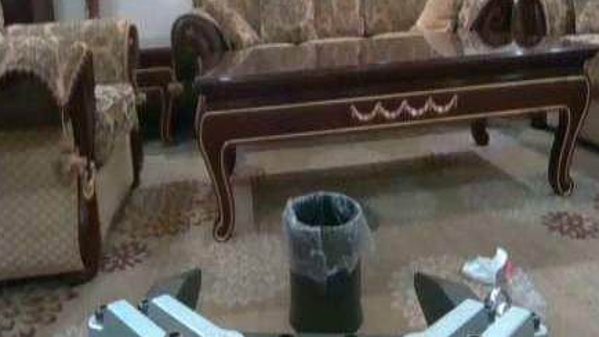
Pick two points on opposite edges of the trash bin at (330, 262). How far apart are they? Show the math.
Real size ≈ 19.4 cm
Endpoints: (290, 262), (359, 262)
Size in the image = 359 - 290 = 69 px
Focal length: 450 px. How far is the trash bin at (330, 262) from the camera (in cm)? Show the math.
Depth = focal length × real size / size in the image = 450 × 19.4 / 69 = 126.5 cm
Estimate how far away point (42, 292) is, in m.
1.571
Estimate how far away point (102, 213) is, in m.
1.789
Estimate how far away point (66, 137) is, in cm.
150.8
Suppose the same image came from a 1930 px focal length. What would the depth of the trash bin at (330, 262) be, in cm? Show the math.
Depth = focal length × real size / size in the image = 1930 × 19.4 / 69 = 542.6 cm
